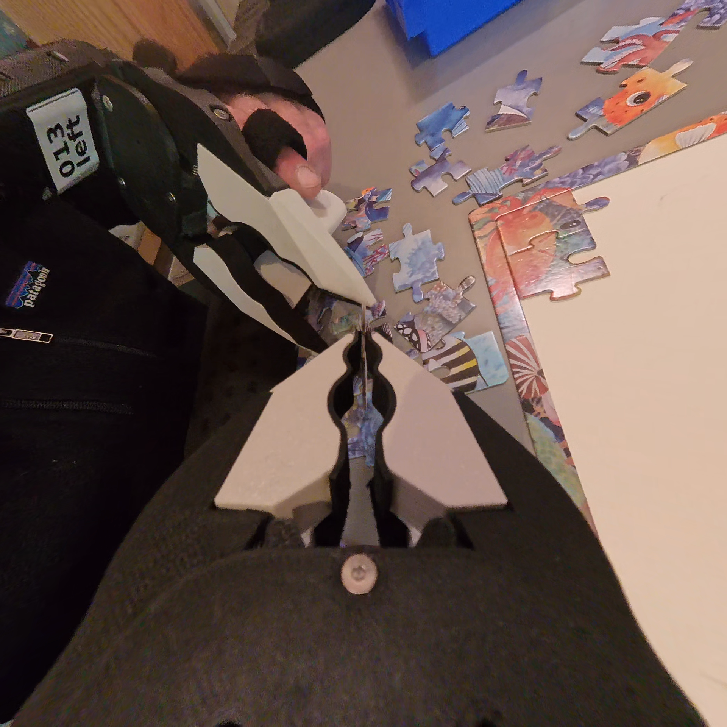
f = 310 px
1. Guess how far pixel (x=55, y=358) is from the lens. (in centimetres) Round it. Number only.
20
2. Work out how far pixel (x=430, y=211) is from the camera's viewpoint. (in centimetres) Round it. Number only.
24
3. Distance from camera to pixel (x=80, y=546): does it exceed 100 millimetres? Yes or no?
yes
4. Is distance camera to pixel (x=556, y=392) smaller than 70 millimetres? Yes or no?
no
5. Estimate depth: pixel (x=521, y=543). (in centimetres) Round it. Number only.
6
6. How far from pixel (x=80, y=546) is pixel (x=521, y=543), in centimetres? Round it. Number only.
26
